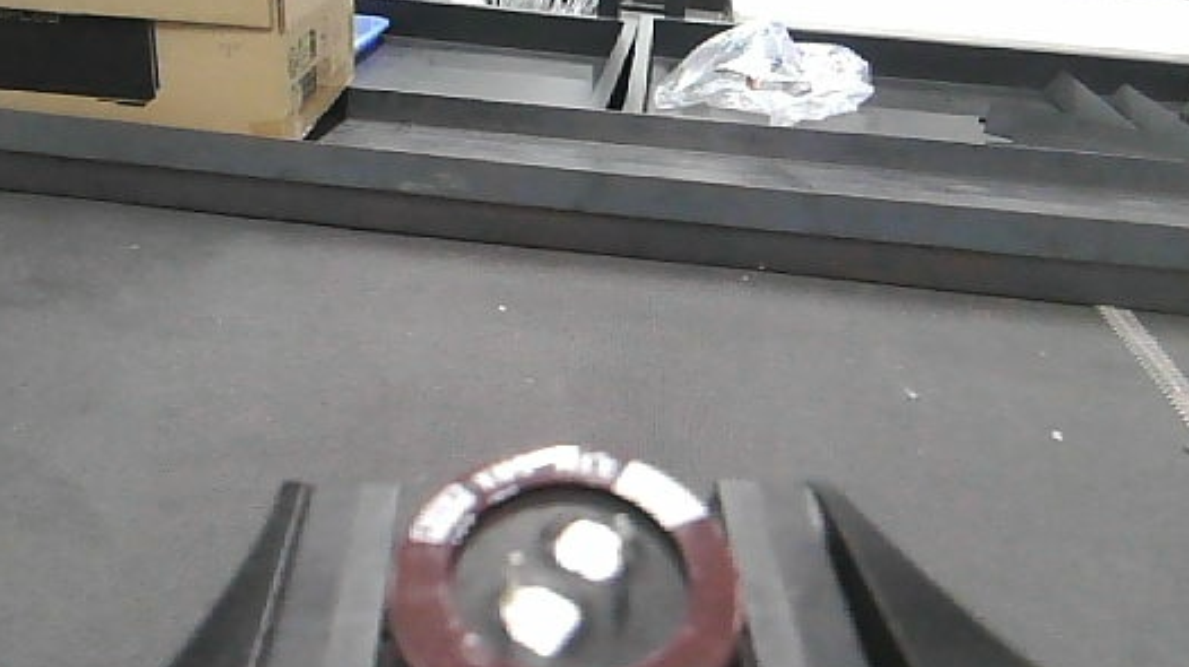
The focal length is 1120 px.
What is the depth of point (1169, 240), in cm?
88.1
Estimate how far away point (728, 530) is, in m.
0.098
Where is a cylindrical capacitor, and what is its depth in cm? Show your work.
Pixel: (568, 611)
Edge pixels: (394, 642), (735, 642)
Apparent span = 735 - 394 = 341 px
Actual span ≈ 2.6 cm
Depth = focal length * actual span / apparent span = 1120 * 2.6 / 341 = 8.5 cm
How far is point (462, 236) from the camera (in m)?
0.958
